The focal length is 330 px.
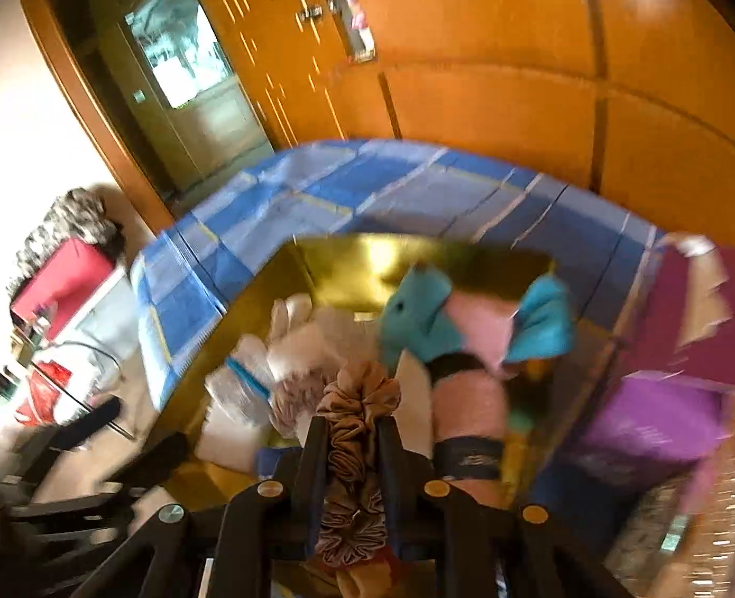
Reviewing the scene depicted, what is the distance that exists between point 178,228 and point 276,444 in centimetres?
60.1

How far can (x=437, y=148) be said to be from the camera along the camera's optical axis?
20.34 inches

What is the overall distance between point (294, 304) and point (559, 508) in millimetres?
246

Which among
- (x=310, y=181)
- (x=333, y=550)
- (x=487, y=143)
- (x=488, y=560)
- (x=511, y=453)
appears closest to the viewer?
(x=488, y=560)

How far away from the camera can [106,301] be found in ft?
3.420

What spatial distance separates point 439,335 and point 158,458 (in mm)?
176

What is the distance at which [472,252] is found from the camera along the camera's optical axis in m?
0.264

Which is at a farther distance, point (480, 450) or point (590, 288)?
point (590, 288)

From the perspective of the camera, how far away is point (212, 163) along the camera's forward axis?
2.901 m

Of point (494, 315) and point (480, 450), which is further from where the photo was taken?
point (494, 315)

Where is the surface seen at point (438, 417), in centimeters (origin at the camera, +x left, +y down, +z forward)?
(-4.4, 7.1, 18.5)

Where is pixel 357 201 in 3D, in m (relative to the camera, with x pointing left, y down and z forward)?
(0.013, -0.142, 0.457)

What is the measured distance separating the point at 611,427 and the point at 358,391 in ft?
0.407

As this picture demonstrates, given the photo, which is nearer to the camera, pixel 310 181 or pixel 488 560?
pixel 488 560

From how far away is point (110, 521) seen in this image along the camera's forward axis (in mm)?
71

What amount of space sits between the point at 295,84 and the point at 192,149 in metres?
2.117

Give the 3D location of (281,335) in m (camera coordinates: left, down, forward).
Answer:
(0.061, 0.025, 0.226)

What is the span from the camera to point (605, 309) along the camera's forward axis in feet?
0.770

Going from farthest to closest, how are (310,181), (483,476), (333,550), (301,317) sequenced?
1. (310,181)
2. (301,317)
3. (483,476)
4. (333,550)

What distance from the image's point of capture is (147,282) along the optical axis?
506 mm

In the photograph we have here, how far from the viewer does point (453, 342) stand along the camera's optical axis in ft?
0.649

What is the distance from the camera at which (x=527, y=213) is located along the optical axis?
0.345m

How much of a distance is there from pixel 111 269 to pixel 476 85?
1.354 m
